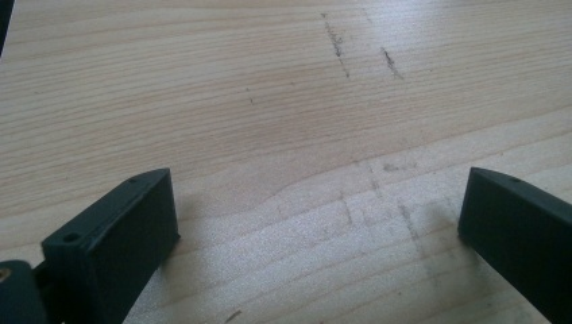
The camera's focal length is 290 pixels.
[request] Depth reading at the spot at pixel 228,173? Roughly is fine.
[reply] 0.11 m
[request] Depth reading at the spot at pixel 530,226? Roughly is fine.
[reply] 0.06 m
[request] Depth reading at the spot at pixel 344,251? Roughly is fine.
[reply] 0.09 m
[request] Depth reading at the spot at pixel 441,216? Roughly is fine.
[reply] 0.10 m
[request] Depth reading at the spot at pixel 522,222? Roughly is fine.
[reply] 0.07 m
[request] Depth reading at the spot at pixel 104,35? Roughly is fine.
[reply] 0.14 m
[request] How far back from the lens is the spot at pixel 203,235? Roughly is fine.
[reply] 0.10 m
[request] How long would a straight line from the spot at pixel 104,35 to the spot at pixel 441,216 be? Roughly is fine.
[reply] 0.17 m
